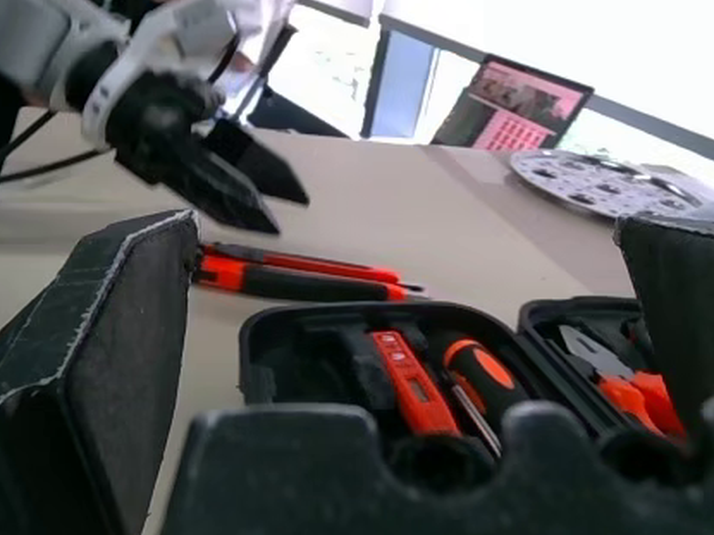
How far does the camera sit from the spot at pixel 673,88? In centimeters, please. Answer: Close to 97.7 centimeters.
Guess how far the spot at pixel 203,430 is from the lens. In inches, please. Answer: About 2.1 inches.
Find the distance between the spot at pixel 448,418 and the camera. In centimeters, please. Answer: I'd say 28.5 centimeters.
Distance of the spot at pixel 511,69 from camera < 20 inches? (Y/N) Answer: N
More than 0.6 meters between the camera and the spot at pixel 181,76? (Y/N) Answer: N
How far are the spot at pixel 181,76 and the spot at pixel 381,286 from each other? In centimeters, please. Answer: Roughly 16.3 centimeters.
